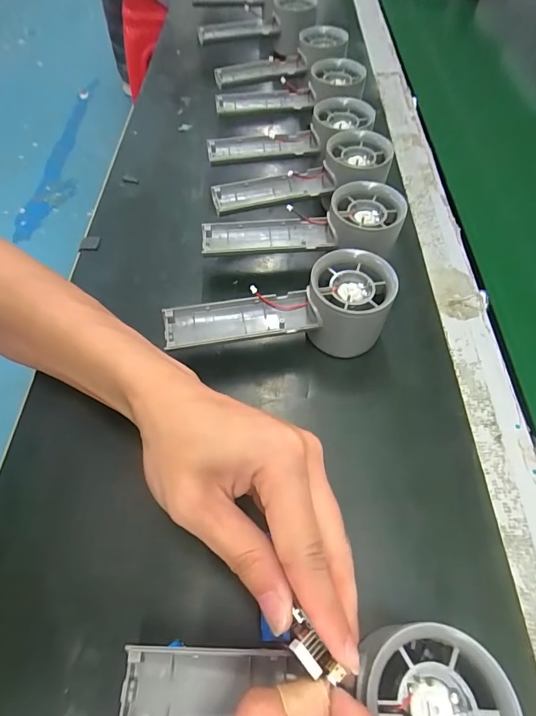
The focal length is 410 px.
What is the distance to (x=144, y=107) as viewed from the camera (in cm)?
47.7

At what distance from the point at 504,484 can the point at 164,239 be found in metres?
0.328

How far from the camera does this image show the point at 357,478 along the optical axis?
0.257 metres

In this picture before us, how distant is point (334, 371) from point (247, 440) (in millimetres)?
142

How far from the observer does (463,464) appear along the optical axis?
0.861ft

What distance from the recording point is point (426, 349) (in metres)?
0.303

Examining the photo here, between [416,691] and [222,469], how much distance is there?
120 millimetres

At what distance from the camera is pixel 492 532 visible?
0.241 metres

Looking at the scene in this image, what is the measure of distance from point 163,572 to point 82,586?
0.056 m

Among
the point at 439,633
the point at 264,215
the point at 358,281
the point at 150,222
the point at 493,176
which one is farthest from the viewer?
the point at 493,176

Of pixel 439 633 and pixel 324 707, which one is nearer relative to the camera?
pixel 324 707

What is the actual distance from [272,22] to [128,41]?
0.975 metres

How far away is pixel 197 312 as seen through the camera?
29.0cm

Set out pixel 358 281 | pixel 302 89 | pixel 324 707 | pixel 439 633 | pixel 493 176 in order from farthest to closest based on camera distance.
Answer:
pixel 493 176 > pixel 302 89 > pixel 358 281 > pixel 439 633 > pixel 324 707

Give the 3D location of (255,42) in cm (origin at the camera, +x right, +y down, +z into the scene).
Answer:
(-1.6, -41.5, 53.8)

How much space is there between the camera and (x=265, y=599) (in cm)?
16.5

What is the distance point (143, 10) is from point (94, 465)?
1.306 metres

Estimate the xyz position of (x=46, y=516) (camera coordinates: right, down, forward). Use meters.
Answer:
(-0.162, 0.116, 0.297)

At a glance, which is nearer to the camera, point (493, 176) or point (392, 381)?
point (392, 381)

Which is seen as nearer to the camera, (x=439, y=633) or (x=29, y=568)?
(x=439, y=633)

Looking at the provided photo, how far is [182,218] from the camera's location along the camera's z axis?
1.249ft

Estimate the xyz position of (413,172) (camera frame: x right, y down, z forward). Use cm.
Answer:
(15.0, -19.2, 42.2)

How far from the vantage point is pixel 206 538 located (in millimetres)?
171
